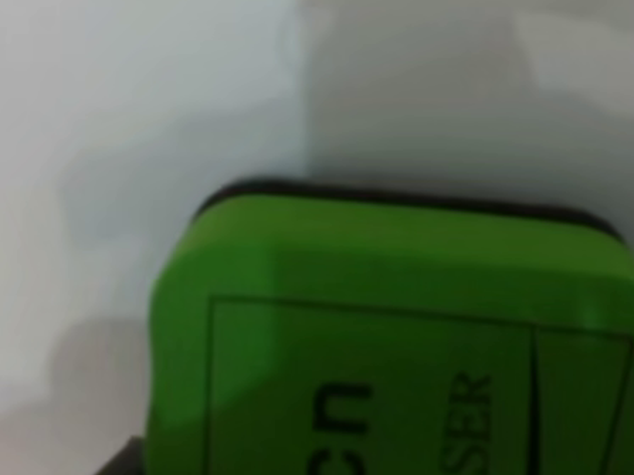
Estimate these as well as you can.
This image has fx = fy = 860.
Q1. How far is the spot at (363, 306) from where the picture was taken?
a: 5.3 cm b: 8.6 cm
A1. b

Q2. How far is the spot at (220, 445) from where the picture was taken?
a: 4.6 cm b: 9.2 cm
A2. b

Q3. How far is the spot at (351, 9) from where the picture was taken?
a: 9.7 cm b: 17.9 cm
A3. a

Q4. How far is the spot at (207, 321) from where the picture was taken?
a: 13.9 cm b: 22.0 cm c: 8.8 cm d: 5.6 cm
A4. c

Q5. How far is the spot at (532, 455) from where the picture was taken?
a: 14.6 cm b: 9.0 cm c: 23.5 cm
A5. b

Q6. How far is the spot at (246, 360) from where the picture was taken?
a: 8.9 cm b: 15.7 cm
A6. a

